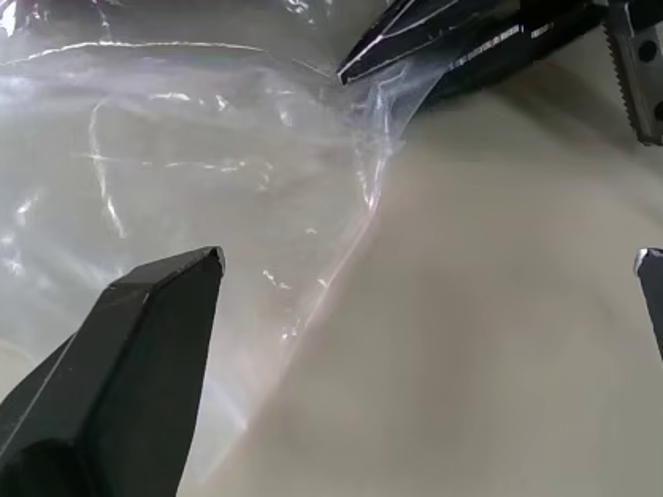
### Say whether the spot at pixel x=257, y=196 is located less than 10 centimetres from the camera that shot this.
No.

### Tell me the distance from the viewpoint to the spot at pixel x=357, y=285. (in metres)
0.142 metres.

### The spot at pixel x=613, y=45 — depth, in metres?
0.155 metres.

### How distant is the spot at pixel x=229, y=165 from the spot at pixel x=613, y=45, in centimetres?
10.2 centimetres.

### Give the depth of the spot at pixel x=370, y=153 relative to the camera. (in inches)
6.1 inches.

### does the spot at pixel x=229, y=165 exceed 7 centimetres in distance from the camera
Yes.

